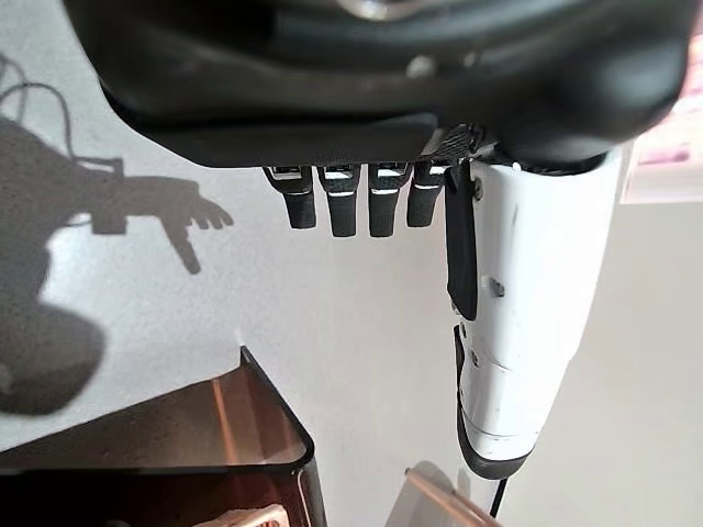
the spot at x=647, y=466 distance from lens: 107 cm
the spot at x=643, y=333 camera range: 120 cm
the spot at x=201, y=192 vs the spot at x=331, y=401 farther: The spot at x=331, y=401
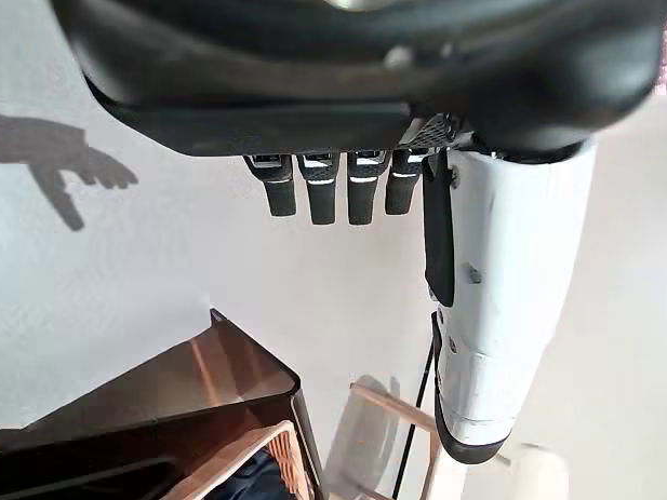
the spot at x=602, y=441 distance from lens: 92 cm
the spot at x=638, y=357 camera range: 90 cm
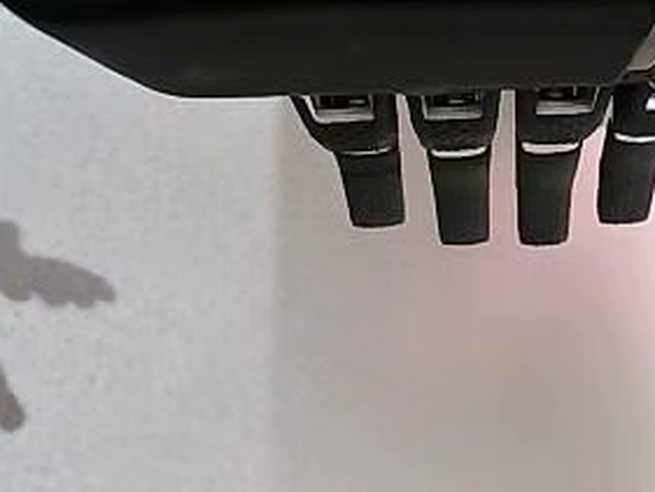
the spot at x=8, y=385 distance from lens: 61 cm
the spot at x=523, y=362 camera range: 98 cm
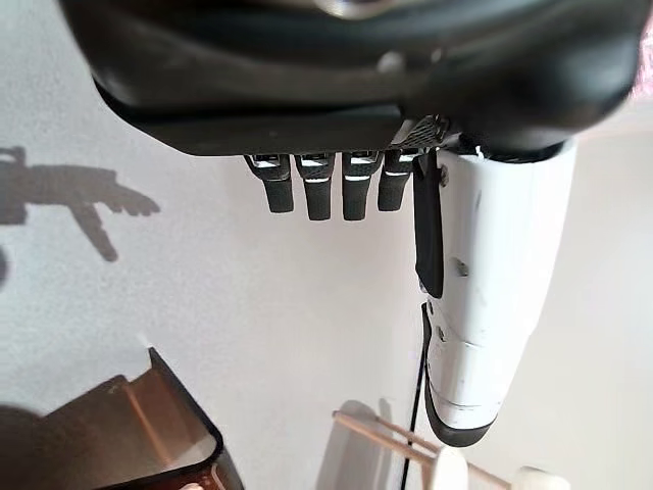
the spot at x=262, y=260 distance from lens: 79 cm
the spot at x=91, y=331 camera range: 52 cm
